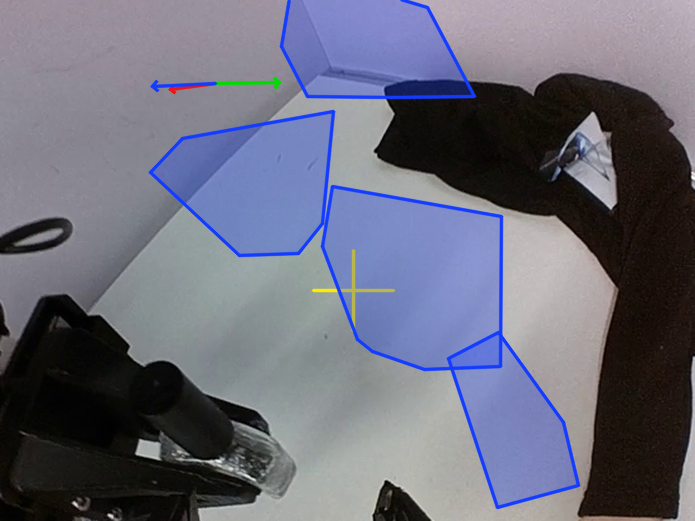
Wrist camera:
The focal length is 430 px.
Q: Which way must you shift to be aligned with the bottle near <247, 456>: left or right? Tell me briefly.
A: Measured against the claw, the bottle near <247, 456> lies left.
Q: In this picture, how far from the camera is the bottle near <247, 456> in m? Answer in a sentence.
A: The photo places the bottle near <247, 456> at a depth of 0.122 meters.
